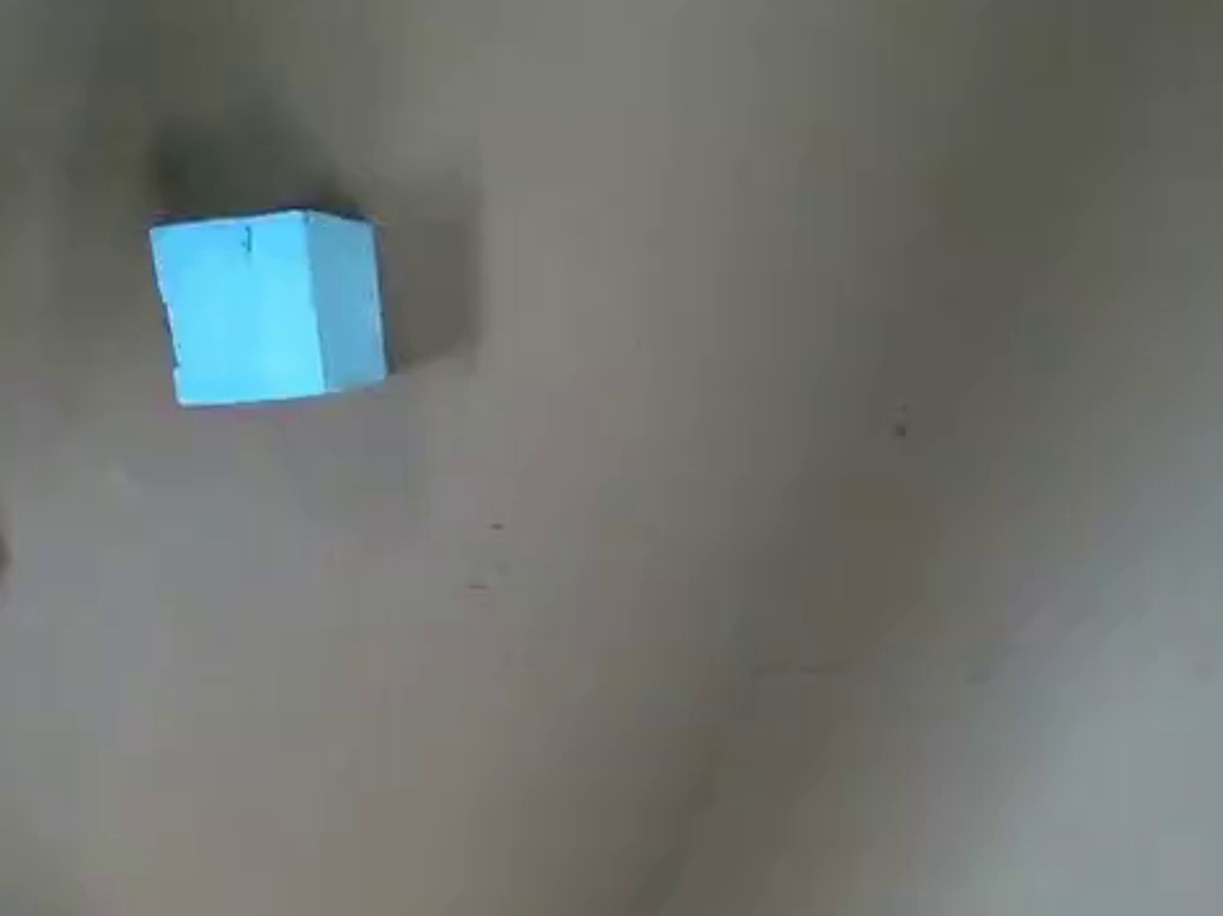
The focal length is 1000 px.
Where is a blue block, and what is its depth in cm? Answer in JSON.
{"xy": [269, 292], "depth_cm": 34.1}
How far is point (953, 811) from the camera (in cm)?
39.8
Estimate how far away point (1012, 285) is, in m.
0.340
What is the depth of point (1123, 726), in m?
0.373
